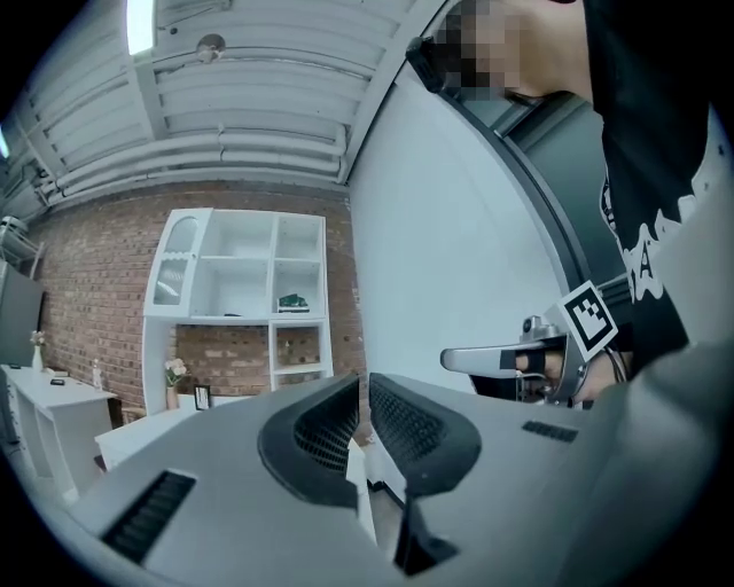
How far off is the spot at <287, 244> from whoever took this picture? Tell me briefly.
Roughly 113.8 cm.
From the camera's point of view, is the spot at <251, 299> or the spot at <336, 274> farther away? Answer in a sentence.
The farther one is the spot at <336, 274>.
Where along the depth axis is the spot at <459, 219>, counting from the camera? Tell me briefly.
Somewhere near 50.8 cm.
